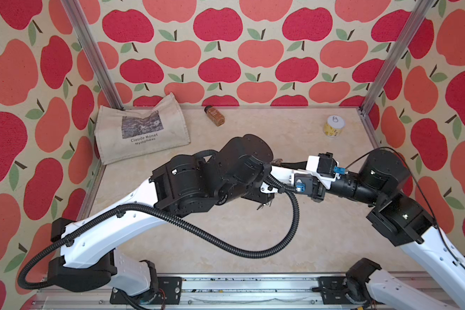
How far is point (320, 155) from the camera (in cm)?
54.3
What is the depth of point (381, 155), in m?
0.475
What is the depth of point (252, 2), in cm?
92.0
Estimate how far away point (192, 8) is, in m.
0.941
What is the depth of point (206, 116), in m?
1.199
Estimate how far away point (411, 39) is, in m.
0.967
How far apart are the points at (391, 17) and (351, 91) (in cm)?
34.8
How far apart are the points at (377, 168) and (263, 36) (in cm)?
72.9
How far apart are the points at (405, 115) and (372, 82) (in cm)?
23.1
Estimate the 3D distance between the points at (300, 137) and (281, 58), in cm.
35.1
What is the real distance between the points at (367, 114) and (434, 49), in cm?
45.0
